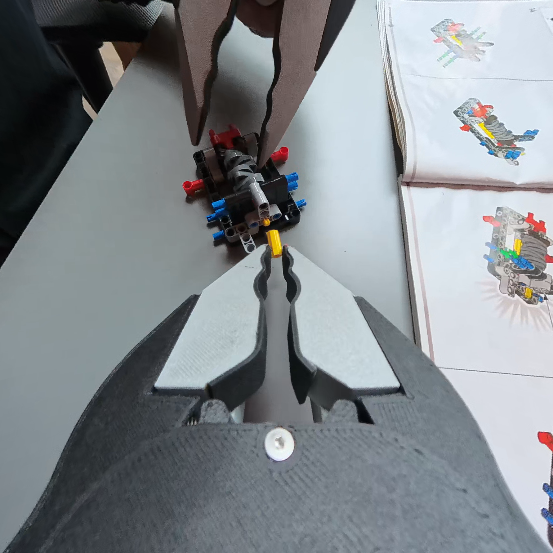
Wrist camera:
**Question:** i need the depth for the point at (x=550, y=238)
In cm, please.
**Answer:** Roughly 16.5cm.

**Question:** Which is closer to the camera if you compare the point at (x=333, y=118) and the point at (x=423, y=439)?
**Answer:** The point at (x=423, y=439) is closer to the camera.

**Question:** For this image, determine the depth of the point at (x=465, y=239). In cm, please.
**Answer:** Estimated at 16.9cm.

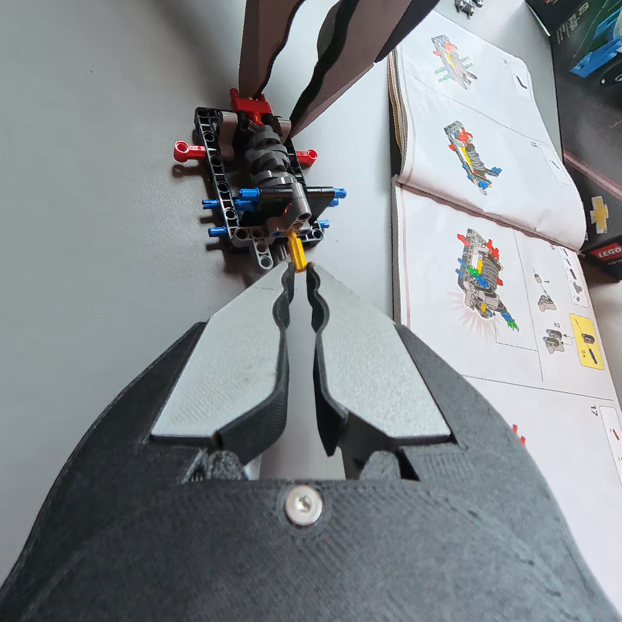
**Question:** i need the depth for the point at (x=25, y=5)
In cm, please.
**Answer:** Roughly 15.4cm.

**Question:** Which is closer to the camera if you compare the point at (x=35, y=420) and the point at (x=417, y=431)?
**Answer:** The point at (x=417, y=431) is closer to the camera.

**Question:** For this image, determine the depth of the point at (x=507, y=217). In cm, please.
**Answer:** Estimated at 24.7cm.

